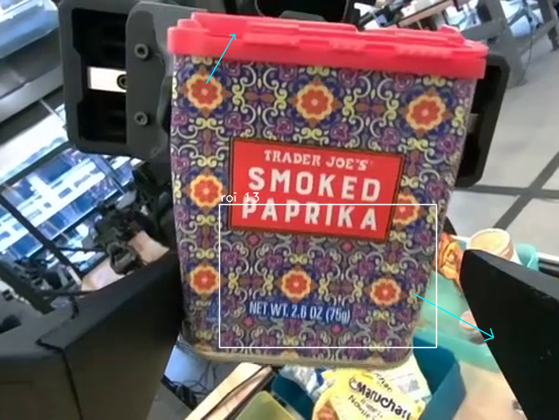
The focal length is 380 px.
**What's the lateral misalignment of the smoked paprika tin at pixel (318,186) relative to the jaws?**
0.6 centimeters to the left.

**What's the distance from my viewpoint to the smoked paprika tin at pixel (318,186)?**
Around 7.9 centimeters.

